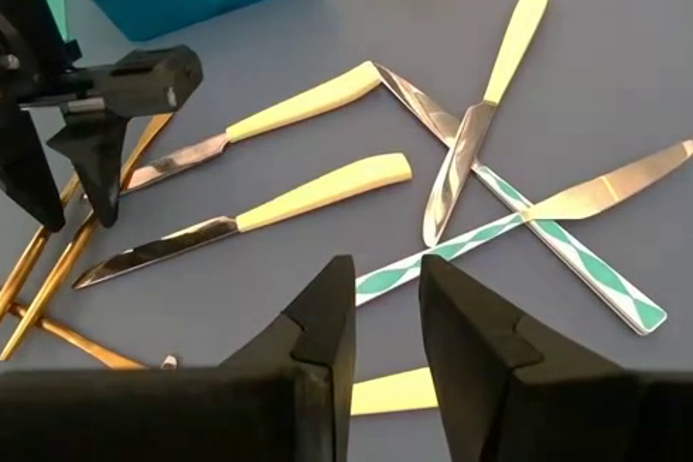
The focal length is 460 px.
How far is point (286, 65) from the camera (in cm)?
34.2
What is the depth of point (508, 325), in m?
0.071
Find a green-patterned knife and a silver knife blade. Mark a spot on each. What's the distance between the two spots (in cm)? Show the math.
Green-patterned knife: at (601, 192), depth: about 25.7 cm
Silver knife blade: at (218, 228), depth: about 28.1 cm
Offset in the image plane: about 22.2 cm
Depth offset = 28.1 - 25.7 = 2.4 cm
Distance = sqrt(offset in the image plane^2 + depth offset^2) = sqrt(22.2^2 + 2.4^2) = 22.3 cm
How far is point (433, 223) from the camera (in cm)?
26.3
